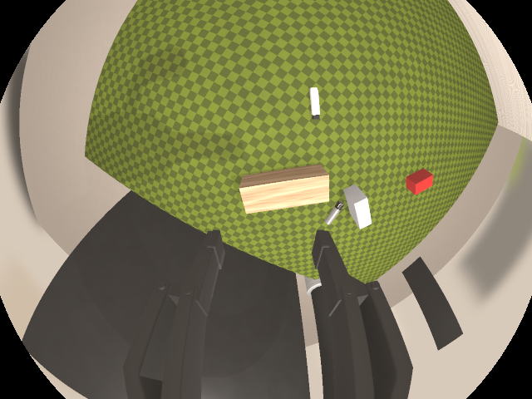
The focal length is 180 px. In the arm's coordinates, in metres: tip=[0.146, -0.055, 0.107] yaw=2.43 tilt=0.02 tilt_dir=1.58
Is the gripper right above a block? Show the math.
Block: at (284, 188)
Spot straight below the gripper: (266, 157)
Error right in the image ≈ 0.026 m
Error up in the image ≈ -0.032 m
Image right, in the arm's axes = (cos(yaw), sin(yaw)) = (cos(2.43), sin(2.43)) = (-0.757, 0.653)
Image up, in the arm's axes = (-sin(yaw), cos(yaw)) = (-0.653, -0.757)
Move = error right · image right + error up · image up = 0.026 · (-0.757, 0.653) + (-0.032) · (-0.653, -0.757) = (0.001, 0.041) m
New position = tip + move = (0.146, -0.055) + (0.001, 0.041) = (0.147, -0.014) m
Length of the move = √(0.001² + 0.041²) = 0.041 m
Lined up (within 0.02 m)? 0.041 ≥ 0.02, so no
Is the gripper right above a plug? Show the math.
Plug: at (314, 103)
Spot straight below the gripper: (266, 157)
Error right in the image ≈ 0.070 m
Error up in the image ≈ 0.088 m
Image right, in the arm's axes = (cos(yaw), sin(yaw)) = (cos(2.43), sin(2.43)) = (-0.757, 0.653)
Image up, in the arm's axes = (-sin(yaw), cos(yaw)) = (-0.653, -0.757)
Move = error right · image right + error up · image up = 0.070 · (-0.757, 0.653) + 0.088 · (-0.653, -0.757) = (-0.110, -0.021) m
New position = tip + move = (0.146, -0.055) + (-0.110, -0.021) = (0.036, -0.076) m
Length of the move = √((-0.110)² + (-0.021)²) = 0.112 m
Lined up (within 0.02 m)? 0.112 ≥ 0.02, so no
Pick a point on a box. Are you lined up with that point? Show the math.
Box: at (358, 205)
Spot straight below the gripper: (266, 157)
Error right in the image ≈ 0.151 m
Error up in the image ≈ -0.061 m
Image right, in the arm's axes = (cos(yaw), sin(yaw)) = (cos(2.43), sin(2.43)) = (-0.757, 0.653)
Image up, in the arm's axes = (-sin(yaw), cos(yaw)) = (-0.653, -0.757)
Move = error right · image right + error up · image up = 0.151 · (-0.757, 0.653) + (-0.061) · (-0.653, -0.757) = (-0.074, 0.145) m
New position = tip + move = (0.146, -0.055) + (-0.074, 0.145) = (0.072, 0.090) m
Length of the move = √((-0.074)² + 0.145²) = 0.163 m
Lined up (within 0.02 m)? 0.163 ≥ 0.02, so no
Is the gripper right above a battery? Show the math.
Battery: at (334, 212)
Spot straight below the gripper: (266, 157)
Error right in the image ≈ 0.129 m
Error up in the image ≈ -0.100 m
Image right, in the arm's axes = (cos(yaw), sin(yaw)) = (cos(2.43), sin(2.43)) = (-0.757, 0.653)
Image up, in the arm's axes = (-sin(yaw), cos(yaw)) = (-0.653, -0.757)
Move = error right · image right + error up · image up = 0.129 · (-0.757, 0.653) + (-0.100) · (-0.653, -0.757) = (-0.032, 0.160) m
New position = tip + move = (0.146, -0.055) + (-0.032, 0.160) = (0.114, 0.105) m
Length of the move = √((-0.032)² + 0.160²) = 0.163 m
Lined up (within 0.02 m)? 0.163 ≥ 0.02, so no
